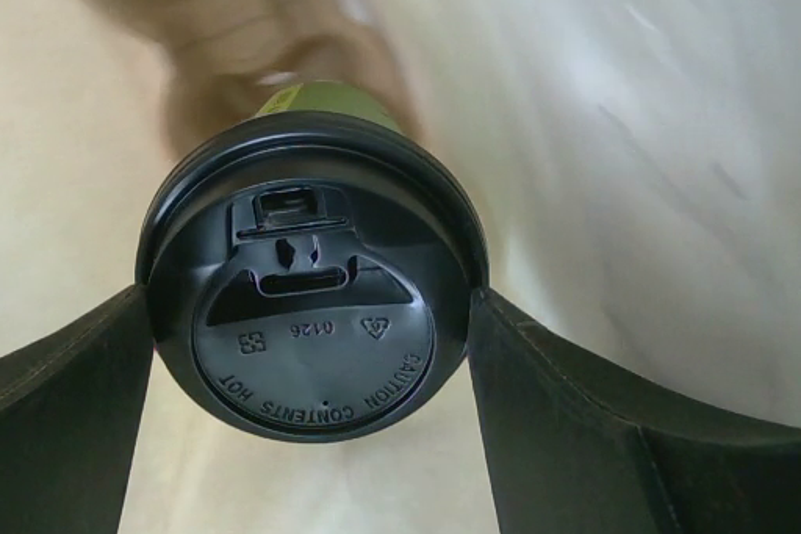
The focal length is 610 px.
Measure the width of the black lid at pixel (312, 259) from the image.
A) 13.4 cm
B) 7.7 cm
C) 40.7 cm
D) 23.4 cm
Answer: B)
